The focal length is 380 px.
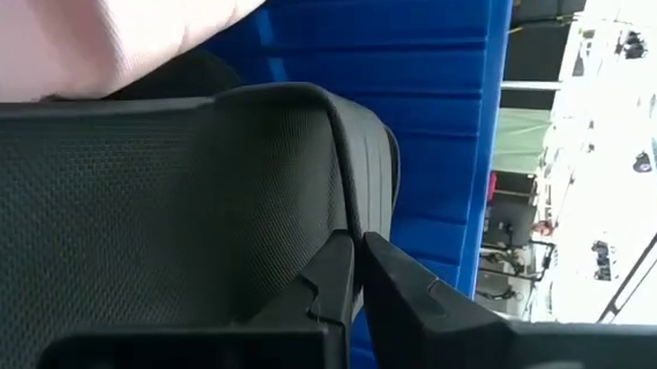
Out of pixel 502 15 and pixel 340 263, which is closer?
pixel 340 263

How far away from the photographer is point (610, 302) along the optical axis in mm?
3459

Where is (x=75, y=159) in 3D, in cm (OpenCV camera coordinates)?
(-7.0, -0.7, 10.0)

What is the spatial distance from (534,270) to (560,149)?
5.084 feet

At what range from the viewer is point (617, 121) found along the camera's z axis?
12.877ft

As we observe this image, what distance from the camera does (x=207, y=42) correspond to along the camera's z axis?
0.845 ft

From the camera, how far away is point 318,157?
12.8 centimetres

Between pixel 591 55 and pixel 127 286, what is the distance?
16.703 feet

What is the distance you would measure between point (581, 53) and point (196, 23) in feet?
16.555

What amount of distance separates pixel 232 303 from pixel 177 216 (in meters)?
0.036

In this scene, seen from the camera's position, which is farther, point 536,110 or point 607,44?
point 536,110

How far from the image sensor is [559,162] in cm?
467.9

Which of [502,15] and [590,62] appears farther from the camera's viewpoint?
[590,62]

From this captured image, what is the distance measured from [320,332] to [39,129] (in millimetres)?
101

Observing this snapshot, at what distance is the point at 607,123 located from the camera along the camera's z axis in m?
4.023

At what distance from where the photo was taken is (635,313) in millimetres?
3171

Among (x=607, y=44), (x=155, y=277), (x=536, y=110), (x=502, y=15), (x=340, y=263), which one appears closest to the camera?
(x=340, y=263)

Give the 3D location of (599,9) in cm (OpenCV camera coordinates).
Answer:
(276.8, -178.8, 382.3)

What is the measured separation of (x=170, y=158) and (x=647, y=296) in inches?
162.06

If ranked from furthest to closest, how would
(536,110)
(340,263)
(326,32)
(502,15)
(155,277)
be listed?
(536,110), (326,32), (502,15), (155,277), (340,263)

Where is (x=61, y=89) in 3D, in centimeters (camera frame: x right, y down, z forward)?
(-7.5, -2.7, 10.2)

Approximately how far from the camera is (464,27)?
0.196m

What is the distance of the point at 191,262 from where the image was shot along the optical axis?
0.121 metres
